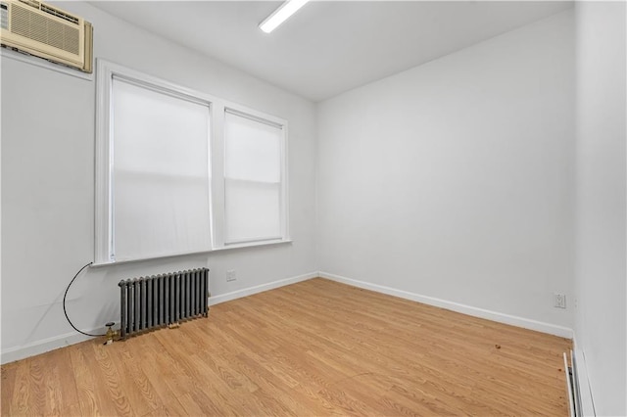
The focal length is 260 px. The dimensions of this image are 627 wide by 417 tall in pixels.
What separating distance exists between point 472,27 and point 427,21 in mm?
517

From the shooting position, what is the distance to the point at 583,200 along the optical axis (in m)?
1.73

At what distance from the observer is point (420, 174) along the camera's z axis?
3447 millimetres

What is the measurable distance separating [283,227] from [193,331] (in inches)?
79.3

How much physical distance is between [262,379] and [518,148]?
10.5 ft

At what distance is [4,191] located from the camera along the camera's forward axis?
203cm

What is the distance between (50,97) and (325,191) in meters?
3.49

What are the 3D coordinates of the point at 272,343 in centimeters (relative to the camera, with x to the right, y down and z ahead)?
(-37, 121, 236)

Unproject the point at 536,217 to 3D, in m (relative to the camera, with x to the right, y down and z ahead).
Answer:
(2.22, 0.09, 2.62)

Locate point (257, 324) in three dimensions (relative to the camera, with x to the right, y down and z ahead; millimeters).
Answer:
(-588, 1213, 2748)

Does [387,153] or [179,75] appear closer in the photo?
[179,75]

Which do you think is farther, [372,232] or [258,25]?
[372,232]

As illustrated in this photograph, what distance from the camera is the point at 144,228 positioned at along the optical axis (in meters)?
2.76

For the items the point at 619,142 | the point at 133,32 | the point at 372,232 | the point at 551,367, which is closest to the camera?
the point at 619,142

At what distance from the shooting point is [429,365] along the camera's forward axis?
79.3 inches

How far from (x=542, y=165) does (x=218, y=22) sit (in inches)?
140

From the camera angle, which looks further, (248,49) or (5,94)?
(248,49)

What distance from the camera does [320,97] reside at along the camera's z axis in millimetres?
4570

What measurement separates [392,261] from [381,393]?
2.18 meters

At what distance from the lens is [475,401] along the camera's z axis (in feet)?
5.35

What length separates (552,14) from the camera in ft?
8.34

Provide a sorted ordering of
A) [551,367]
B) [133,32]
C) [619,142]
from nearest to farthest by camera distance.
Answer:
1. [619,142]
2. [551,367]
3. [133,32]

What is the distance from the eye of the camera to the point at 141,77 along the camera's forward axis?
2748 mm
